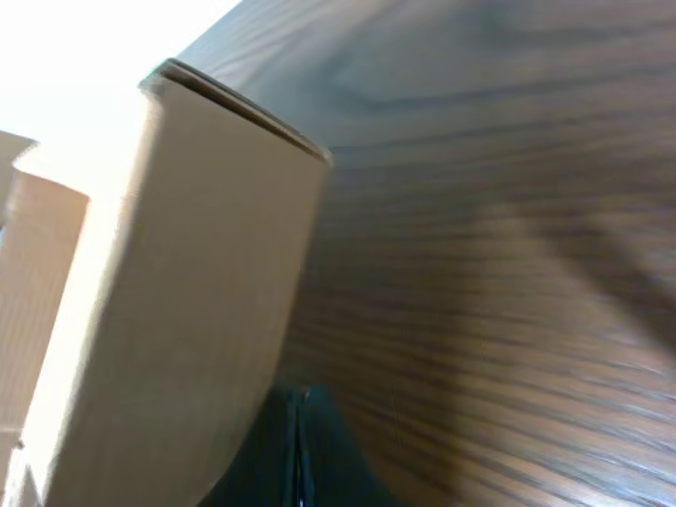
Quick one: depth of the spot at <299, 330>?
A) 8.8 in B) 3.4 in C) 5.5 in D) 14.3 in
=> A)
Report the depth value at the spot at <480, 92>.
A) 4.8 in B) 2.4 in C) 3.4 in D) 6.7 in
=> D)
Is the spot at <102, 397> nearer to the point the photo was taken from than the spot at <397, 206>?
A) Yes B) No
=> A)
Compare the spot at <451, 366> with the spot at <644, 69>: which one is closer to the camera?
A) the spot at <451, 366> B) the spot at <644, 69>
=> B)
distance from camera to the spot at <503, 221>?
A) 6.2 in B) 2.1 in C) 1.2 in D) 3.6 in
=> A)
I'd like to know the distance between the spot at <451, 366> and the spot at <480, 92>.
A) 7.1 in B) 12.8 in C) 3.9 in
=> C)
